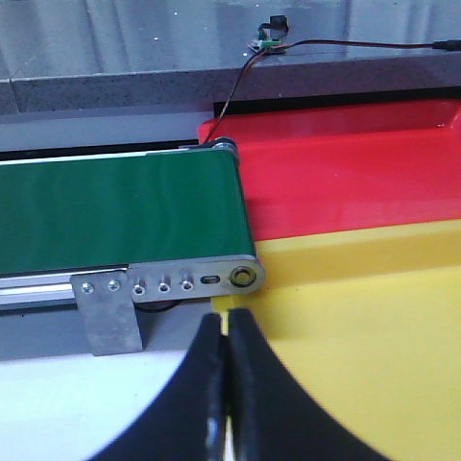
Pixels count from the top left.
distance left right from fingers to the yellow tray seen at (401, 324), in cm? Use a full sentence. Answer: Laterally, the yellow tray seen at (401, 324) lies away from the gripper tips by 11.6 centimetres to the right.
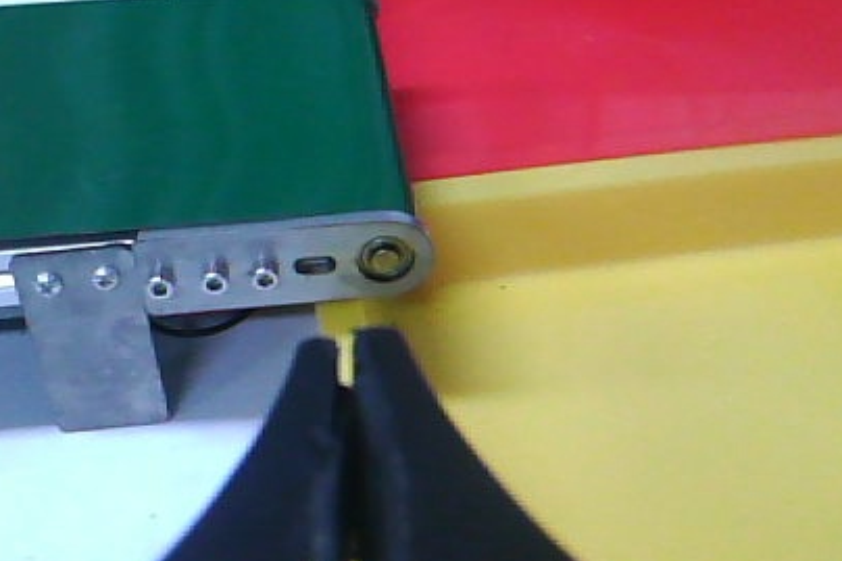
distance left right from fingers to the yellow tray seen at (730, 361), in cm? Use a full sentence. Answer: Laterally, the yellow tray seen at (730, 361) lies away from the gripper tips by 11.6 centimetres to the right.
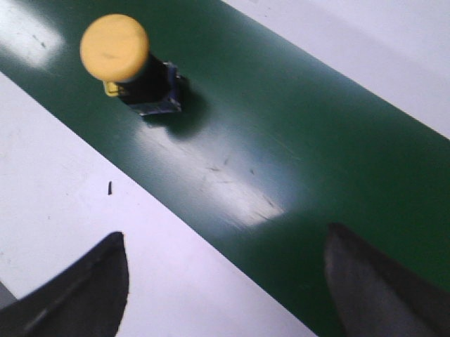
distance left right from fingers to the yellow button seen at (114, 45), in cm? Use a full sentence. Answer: Laterally, the yellow button seen at (114, 45) lies away from the gripper tips by 5.7 centimetres to the left.
